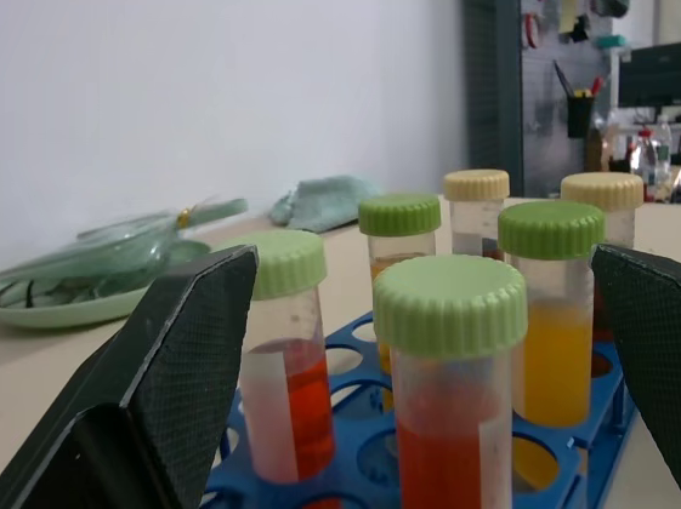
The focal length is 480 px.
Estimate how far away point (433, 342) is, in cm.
9.8
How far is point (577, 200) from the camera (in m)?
0.213
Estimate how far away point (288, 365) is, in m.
0.135
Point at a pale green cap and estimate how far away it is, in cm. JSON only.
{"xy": [448, 306], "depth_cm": 9.7}
